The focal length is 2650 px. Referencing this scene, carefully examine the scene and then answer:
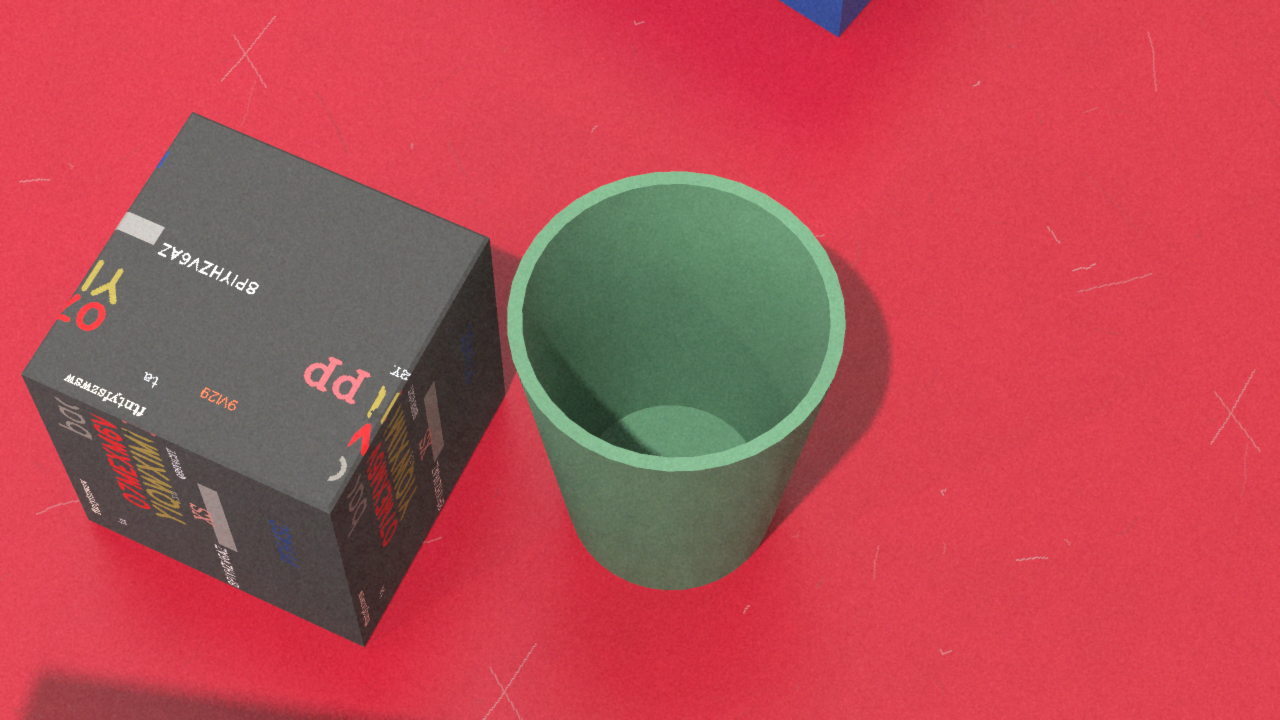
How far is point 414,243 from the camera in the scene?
1.810 feet

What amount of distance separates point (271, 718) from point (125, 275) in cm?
10.6

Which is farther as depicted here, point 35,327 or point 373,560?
point 35,327

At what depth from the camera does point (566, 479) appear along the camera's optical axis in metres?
0.56

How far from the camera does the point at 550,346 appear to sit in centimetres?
56.1

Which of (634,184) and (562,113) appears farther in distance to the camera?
(562,113)

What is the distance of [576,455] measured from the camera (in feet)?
1.74

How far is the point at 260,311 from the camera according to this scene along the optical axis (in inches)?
21.44

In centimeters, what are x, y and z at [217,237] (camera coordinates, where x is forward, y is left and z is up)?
(55.2, 8.8, 2.5)

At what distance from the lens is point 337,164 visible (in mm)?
649

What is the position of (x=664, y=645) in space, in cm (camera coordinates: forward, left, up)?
(59.3, -0.5, -6.4)

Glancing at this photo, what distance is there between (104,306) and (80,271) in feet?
0.31

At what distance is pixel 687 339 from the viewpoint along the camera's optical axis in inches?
23.32

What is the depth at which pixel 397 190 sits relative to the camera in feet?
2.12

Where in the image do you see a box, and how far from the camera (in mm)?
(274,375), 538 mm

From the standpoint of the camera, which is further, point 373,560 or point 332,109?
point 332,109

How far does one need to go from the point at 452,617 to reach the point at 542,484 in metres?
0.04

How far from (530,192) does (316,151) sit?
0.05 metres
